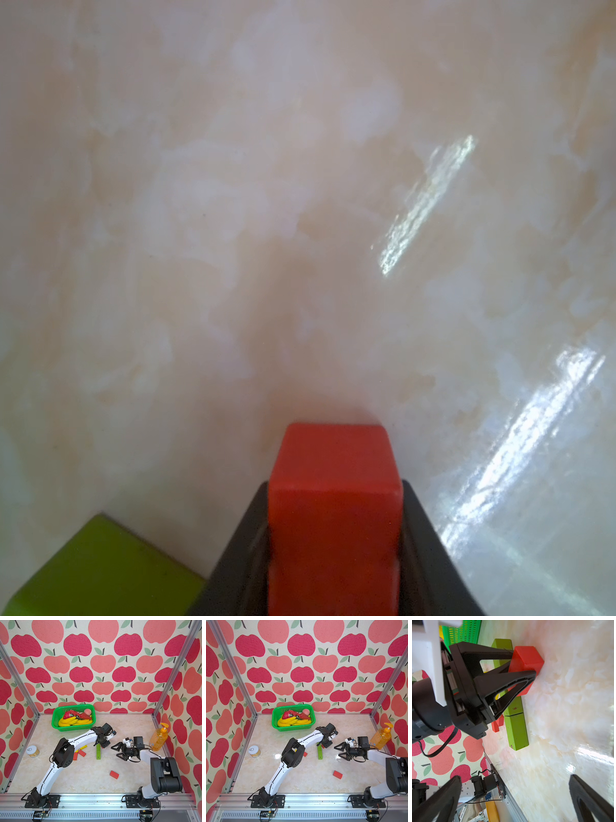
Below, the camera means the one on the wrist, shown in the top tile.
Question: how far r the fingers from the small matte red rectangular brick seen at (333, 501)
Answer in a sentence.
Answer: The small matte red rectangular brick seen at (333, 501) sits 0.9 in from the gripper's fingertips.

